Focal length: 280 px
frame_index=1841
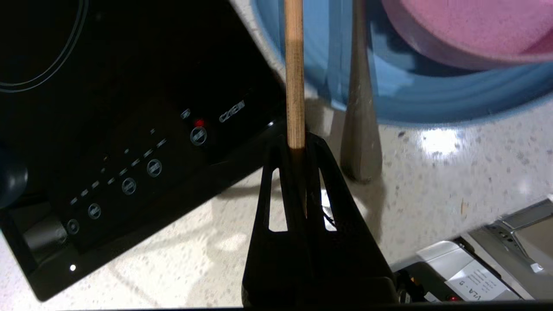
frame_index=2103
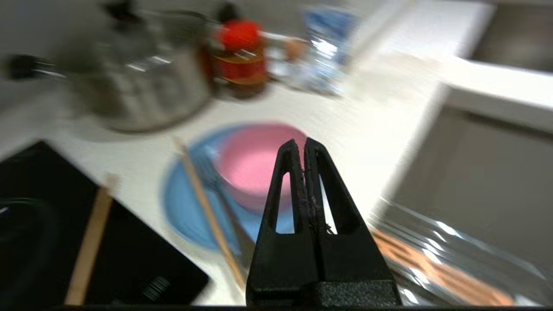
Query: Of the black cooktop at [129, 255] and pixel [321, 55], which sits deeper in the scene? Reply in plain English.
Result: Pixel [321, 55] is farther.
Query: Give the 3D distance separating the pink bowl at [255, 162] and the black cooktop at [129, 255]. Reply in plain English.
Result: 6.8 in or so.
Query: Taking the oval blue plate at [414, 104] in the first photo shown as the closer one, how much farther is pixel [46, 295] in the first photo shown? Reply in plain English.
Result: 5.0 in.
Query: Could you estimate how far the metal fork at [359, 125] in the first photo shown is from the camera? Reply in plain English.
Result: 6.2 in or so.
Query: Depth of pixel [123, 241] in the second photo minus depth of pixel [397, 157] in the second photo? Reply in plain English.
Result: Estimated -2.0 in.
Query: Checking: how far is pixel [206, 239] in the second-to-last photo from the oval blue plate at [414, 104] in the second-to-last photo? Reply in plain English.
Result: Somewhere around 6.7 in.
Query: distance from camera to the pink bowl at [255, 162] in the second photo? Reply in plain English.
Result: Somewhere near 13.4 in.
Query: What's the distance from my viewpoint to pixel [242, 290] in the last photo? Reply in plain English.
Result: 10.8 in, roughly.
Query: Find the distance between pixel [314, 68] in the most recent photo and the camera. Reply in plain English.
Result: I'd estimate 18.8 in.
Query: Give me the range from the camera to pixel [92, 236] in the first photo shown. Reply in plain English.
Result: Roughly 9.9 in from the viewpoint.
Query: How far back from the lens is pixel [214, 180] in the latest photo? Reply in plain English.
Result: The camera is 13.8 in from pixel [214, 180] in the latest photo.
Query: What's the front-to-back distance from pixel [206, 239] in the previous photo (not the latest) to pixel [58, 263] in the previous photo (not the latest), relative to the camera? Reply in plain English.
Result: Pixel [58, 263] in the previous photo (not the latest) is 2.0 in farther back.
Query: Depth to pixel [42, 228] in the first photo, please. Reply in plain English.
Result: Estimated at 10.7 in.
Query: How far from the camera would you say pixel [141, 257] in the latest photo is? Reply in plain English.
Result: 11.9 in from the camera.
